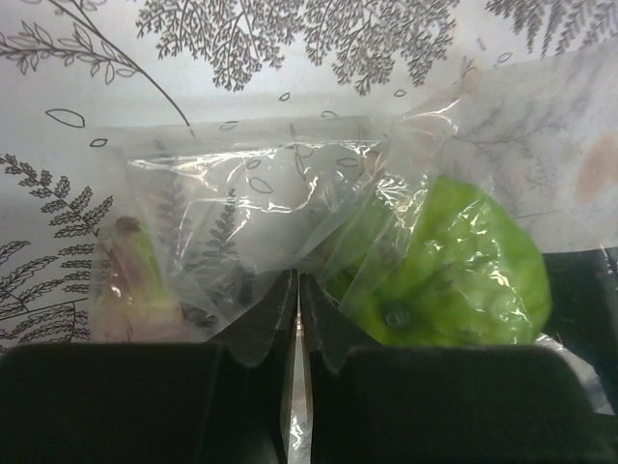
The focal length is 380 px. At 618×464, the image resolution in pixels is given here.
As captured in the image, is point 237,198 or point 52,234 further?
point 237,198

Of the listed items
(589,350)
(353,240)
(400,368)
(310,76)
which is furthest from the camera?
(589,350)

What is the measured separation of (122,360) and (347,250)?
12.0 centimetres

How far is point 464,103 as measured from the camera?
0.167 meters

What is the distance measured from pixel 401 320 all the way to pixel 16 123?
12.2cm

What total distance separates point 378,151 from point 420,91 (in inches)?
1.22

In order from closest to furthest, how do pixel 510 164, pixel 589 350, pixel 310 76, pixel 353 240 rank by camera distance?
1. pixel 310 76
2. pixel 353 240
3. pixel 589 350
4. pixel 510 164

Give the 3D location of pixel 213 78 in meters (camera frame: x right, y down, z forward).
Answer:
(-0.026, -0.046, 0.112)

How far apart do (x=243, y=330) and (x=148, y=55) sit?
77 millimetres

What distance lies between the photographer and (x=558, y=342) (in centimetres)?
17.6

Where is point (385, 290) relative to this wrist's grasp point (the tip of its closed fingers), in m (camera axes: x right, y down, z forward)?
(0.030, 0.001, -0.022)

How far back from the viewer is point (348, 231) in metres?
0.151

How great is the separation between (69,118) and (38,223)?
3.0 centimetres

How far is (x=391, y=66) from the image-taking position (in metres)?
0.141

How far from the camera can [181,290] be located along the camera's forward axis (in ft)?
0.425

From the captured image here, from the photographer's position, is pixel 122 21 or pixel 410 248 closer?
pixel 122 21

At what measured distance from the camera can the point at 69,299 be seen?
0.114 metres

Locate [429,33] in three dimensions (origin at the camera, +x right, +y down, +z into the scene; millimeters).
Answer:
(49, -77, 143)

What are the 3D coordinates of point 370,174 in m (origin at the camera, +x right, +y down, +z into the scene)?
(0.027, -0.024, 0.150)

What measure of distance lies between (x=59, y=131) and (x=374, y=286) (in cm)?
10.4

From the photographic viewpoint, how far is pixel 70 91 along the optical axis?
9.5 centimetres

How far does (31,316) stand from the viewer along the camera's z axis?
0.361 ft

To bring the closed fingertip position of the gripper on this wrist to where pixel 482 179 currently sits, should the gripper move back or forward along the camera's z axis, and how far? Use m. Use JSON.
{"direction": "forward", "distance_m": 0.043}

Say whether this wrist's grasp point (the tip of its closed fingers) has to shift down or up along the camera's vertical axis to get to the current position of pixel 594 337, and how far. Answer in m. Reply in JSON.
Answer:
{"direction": "down", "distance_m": 0.028}

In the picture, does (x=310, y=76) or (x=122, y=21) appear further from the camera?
(x=310, y=76)

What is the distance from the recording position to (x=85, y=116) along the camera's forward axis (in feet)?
0.325

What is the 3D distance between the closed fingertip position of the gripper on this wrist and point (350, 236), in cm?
2.7
